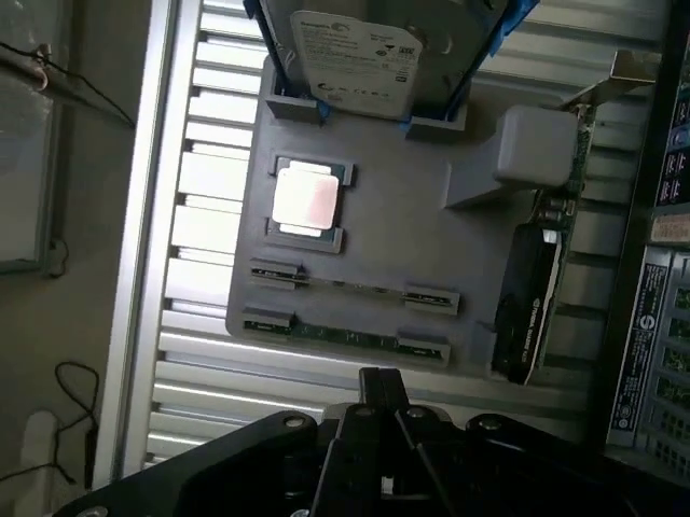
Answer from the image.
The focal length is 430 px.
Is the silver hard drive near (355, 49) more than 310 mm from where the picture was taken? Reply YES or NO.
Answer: NO
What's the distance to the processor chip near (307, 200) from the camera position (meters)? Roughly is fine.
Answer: ~0.29 m
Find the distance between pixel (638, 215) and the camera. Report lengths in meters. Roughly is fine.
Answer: ~0.29 m
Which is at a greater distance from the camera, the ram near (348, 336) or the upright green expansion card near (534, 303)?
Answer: the ram
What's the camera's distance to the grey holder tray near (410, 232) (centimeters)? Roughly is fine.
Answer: ~30 cm
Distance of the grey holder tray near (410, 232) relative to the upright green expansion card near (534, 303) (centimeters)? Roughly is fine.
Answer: ~10 cm
